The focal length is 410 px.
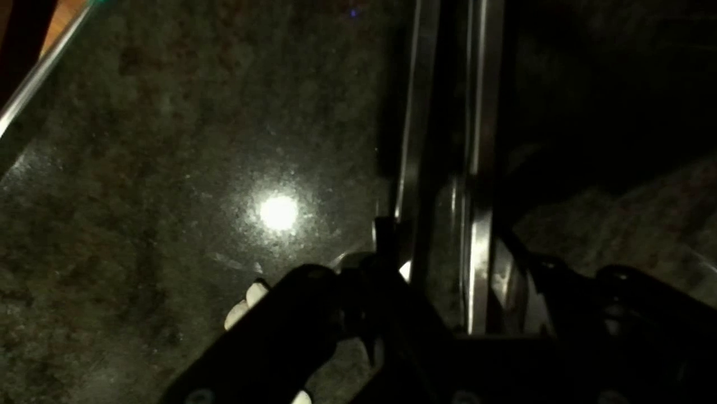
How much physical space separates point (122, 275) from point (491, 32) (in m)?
0.203

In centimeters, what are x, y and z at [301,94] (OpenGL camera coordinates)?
(-2.4, 4.3, -16.4)

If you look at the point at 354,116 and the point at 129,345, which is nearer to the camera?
the point at 354,116

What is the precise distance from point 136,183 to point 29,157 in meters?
0.049

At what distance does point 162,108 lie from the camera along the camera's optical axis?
0.171 m

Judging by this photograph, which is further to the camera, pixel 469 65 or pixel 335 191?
pixel 335 191

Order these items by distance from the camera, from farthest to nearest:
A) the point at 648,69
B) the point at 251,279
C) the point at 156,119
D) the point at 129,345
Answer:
1. the point at 129,345
2. the point at 251,279
3. the point at 156,119
4. the point at 648,69

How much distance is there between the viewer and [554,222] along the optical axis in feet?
0.572

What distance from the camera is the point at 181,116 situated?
0.172 m

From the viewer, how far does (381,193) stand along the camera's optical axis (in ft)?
0.582

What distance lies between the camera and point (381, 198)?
0.178 metres

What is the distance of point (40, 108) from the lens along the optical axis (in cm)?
17.6

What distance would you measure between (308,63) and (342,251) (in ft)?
0.275

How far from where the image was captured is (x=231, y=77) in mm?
163

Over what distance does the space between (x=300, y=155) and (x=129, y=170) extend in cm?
7.9

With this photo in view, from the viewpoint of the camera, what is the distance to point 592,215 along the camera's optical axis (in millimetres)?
171

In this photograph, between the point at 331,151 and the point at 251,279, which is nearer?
the point at 331,151

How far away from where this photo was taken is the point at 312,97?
164mm

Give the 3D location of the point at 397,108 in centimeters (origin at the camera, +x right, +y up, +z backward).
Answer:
(1.4, 3.8, -16.2)

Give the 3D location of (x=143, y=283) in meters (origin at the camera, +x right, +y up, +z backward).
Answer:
(-0.112, -0.041, -0.210)

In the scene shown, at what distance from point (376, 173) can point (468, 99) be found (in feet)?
0.154

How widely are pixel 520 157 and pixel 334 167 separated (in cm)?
7.6

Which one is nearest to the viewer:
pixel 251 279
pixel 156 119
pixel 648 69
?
pixel 648 69
